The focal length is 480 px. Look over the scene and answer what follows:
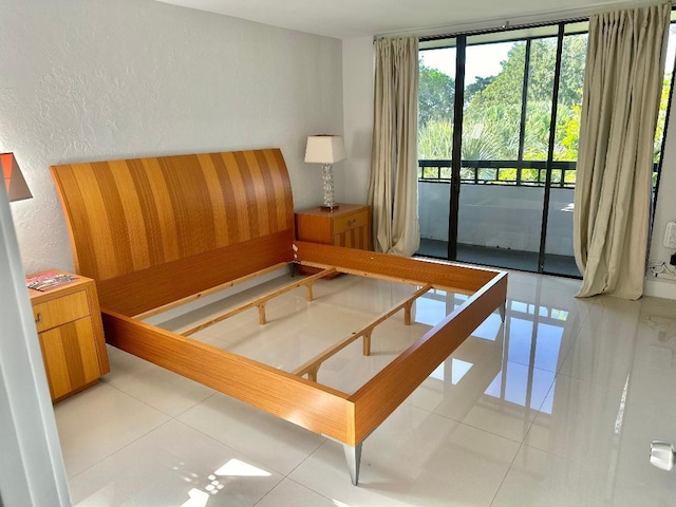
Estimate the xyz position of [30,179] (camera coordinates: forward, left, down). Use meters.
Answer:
(2.83, 1.83, -0.44)

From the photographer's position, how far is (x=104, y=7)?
3.05m

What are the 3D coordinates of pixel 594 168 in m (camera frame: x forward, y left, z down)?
(3.98, -2.14, -0.71)

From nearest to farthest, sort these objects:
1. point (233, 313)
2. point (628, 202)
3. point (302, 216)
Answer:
point (233, 313) → point (628, 202) → point (302, 216)

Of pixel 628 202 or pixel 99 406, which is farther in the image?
pixel 628 202

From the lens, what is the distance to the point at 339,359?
9.92 feet

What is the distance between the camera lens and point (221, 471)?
2.08 m

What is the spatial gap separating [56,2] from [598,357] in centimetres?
394

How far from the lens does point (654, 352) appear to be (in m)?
3.05

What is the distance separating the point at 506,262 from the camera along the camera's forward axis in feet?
16.0

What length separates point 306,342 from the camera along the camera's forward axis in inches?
129

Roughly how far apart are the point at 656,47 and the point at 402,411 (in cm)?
331

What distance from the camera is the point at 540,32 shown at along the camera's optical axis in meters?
4.22

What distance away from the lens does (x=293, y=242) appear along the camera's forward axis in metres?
4.54

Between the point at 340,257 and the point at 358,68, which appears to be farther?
the point at 358,68

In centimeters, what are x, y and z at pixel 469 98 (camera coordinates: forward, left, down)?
(472, -130, -154)

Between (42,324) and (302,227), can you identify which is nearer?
(42,324)

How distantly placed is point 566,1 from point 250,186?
2.86 meters

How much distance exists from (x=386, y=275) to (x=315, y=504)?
2.21 m

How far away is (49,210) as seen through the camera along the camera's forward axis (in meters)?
2.94

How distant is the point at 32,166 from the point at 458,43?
381 centimetres

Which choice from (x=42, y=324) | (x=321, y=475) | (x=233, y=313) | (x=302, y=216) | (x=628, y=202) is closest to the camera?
(x=321, y=475)

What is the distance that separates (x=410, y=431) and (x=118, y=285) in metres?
2.11
